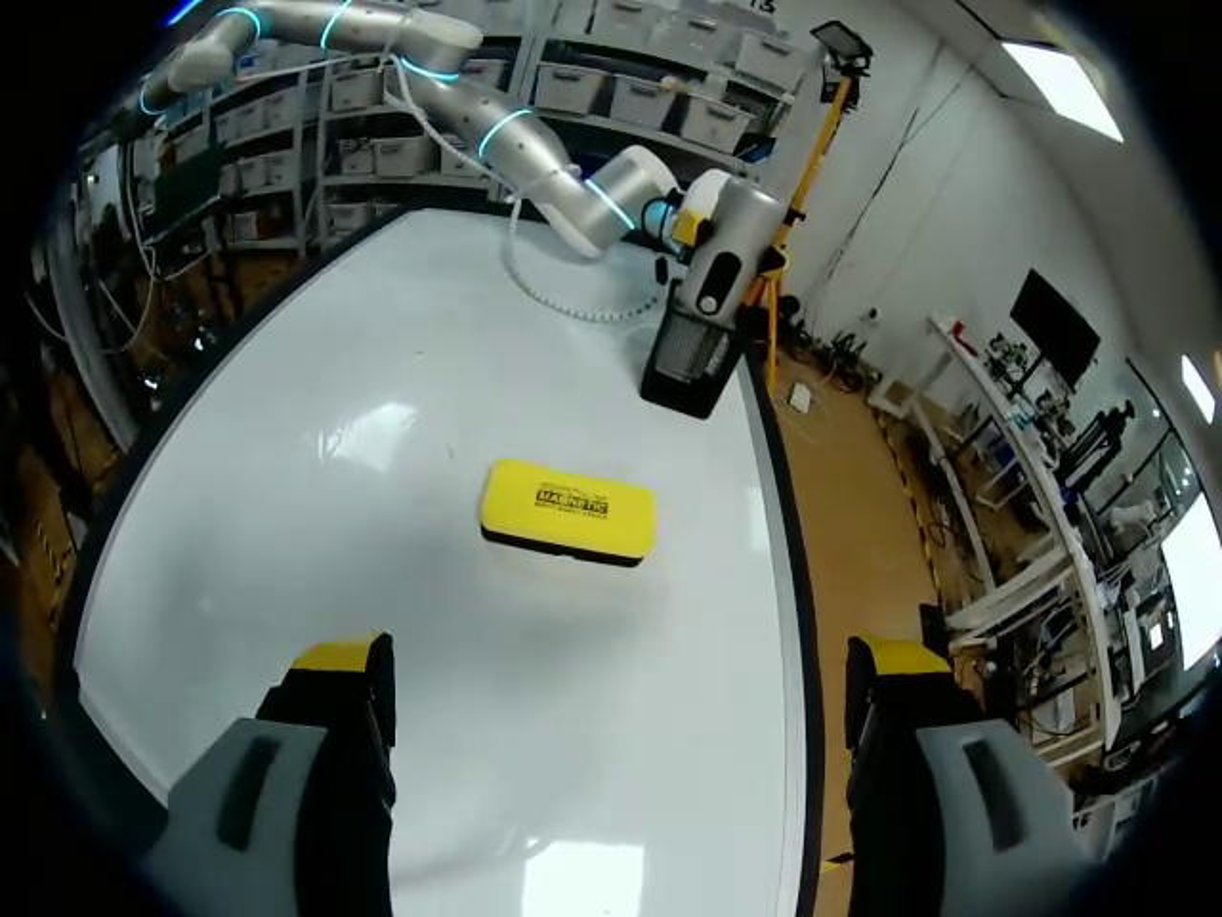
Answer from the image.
Could you tell me how long the eraser is in the real world?
That's around 4.5 inches.

What distance separates the eraser from the camera?
Maybe 10.0 inches.

